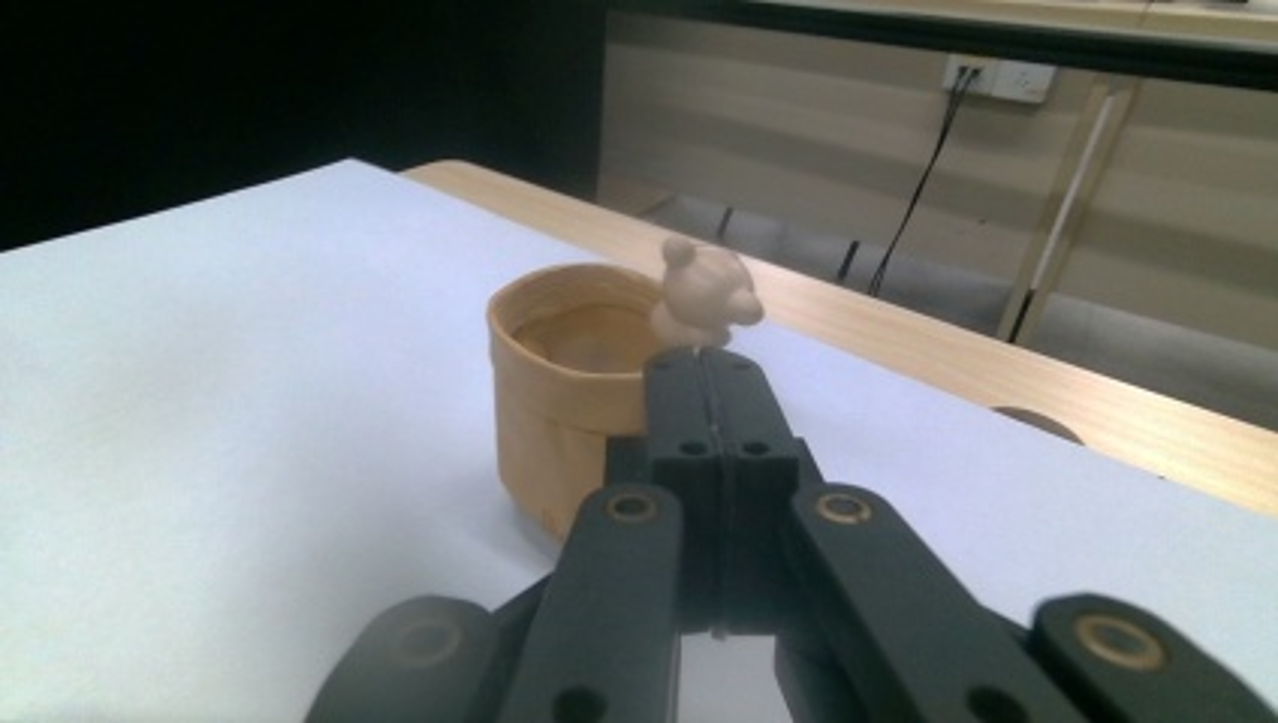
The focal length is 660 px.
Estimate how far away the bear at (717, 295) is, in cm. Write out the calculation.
Actual size ≈ 2.9 cm
Edges: (662, 288), (760, 302)
Apparent size = √((760 - 662)² + (302 - 288)²) = 99 px
Distance = focal length × actual size / apparent size = 660 × 2.9 / 99 = 19.3 cm
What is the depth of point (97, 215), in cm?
111.0
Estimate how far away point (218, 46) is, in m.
1.17
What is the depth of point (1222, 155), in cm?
102.5
